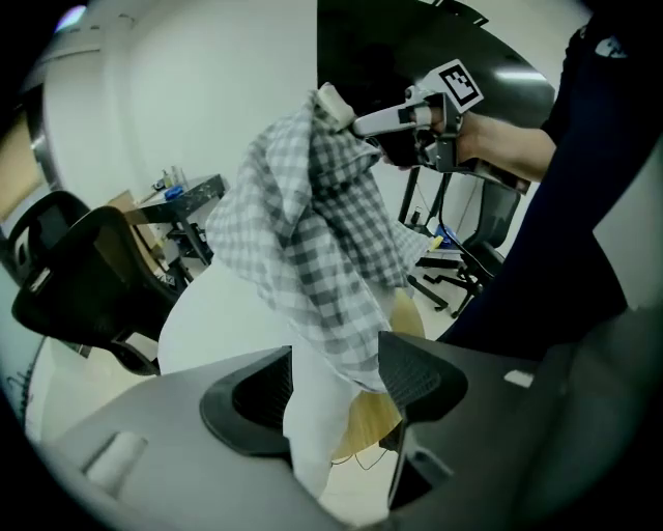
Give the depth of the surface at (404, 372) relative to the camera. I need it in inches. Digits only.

2.6

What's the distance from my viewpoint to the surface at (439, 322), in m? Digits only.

1.057

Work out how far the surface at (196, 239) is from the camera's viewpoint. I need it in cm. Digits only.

89.4

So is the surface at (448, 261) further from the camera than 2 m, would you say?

no

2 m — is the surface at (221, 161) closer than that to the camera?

yes

